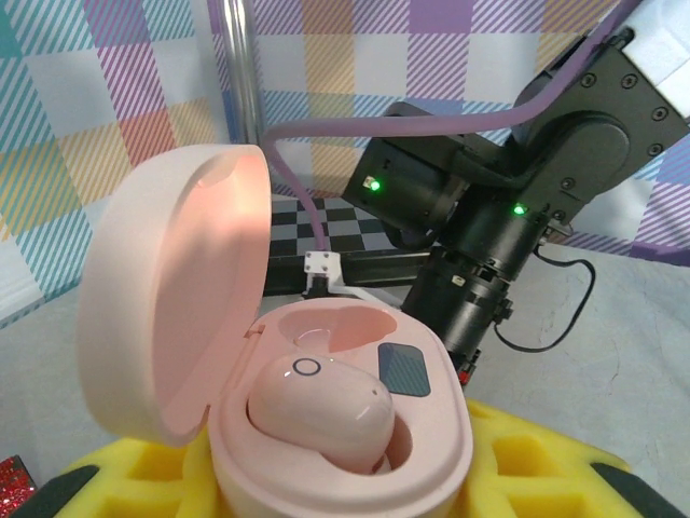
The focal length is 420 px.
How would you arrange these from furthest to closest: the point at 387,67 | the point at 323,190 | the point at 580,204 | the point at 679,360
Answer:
the point at 323,190, the point at 387,67, the point at 679,360, the point at 580,204

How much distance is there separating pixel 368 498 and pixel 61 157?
590 millimetres

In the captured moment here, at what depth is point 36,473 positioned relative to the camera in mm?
311

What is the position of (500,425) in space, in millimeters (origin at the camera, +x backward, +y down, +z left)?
(-71, 28, -27)

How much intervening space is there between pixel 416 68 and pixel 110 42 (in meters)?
0.42

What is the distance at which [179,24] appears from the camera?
62.0 cm

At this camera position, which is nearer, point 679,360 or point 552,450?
point 552,450

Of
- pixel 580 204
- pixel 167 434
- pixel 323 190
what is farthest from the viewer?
pixel 323 190

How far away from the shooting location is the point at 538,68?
21.82 inches

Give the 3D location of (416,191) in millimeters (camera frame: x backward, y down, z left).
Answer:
(-249, -40, -46)

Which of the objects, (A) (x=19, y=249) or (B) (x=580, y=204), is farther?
(A) (x=19, y=249)

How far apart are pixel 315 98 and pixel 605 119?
58.6cm

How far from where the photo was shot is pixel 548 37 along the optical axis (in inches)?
21.03

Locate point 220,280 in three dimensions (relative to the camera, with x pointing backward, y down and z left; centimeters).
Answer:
(-8.8, 0.4, 2.5)

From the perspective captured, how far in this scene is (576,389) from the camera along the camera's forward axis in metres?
0.36

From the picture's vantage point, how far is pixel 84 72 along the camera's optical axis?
20.15 inches

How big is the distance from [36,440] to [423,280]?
33.1 cm

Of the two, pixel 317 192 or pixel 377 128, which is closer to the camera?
pixel 377 128

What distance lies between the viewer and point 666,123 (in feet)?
0.65

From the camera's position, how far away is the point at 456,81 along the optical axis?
0.61m

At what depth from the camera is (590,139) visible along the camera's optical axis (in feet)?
0.65

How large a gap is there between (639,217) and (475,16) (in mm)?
354

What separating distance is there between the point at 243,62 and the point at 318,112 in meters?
0.15
